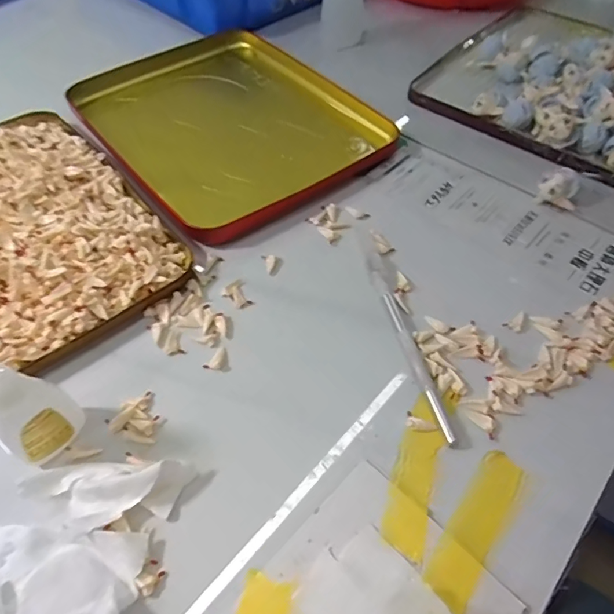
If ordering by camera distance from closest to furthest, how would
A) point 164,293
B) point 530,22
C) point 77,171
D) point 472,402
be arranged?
1. point 472,402
2. point 164,293
3. point 77,171
4. point 530,22

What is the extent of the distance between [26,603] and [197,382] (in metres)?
0.118

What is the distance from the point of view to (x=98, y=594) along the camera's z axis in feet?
0.628

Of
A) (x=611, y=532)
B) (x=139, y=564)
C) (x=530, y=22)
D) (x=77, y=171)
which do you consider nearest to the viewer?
(x=139, y=564)

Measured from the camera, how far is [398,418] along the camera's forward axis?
24.7cm

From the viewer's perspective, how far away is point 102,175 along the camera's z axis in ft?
1.147

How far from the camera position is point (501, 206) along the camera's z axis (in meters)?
0.345

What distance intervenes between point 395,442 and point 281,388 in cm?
6.7

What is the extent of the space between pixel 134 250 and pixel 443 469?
0.731 ft

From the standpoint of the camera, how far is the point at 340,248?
318 millimetres

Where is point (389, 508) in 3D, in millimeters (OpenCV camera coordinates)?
(39, 94, 217)

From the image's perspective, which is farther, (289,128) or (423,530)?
(289,128)

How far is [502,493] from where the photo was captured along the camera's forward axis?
0.226 m

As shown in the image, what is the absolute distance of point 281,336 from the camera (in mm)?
278

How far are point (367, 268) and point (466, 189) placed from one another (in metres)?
0.121

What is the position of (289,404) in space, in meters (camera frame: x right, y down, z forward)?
(-0.009, 0.053, 0.252)

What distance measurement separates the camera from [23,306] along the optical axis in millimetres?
269

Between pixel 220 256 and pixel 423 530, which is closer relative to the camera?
pixel 423 530

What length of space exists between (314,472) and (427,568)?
0.211ft

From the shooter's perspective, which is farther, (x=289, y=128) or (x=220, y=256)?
(x=289, y=128)

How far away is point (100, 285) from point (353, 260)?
0.520 feet

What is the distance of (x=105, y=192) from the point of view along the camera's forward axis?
0.340m

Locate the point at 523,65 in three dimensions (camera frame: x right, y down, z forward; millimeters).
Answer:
(202, -225, 433)
